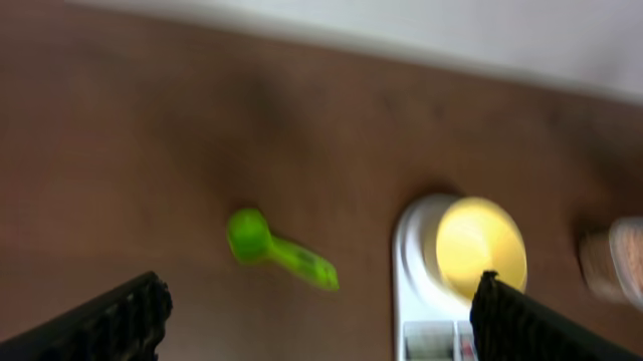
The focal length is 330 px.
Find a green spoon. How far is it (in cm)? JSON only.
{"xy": [255, 246], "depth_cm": 38.0}
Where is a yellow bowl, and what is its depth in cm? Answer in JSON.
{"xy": [478, 244], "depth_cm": 42.2}
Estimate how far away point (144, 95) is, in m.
0.426
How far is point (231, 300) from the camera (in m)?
0.368
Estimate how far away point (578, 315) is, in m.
0.476
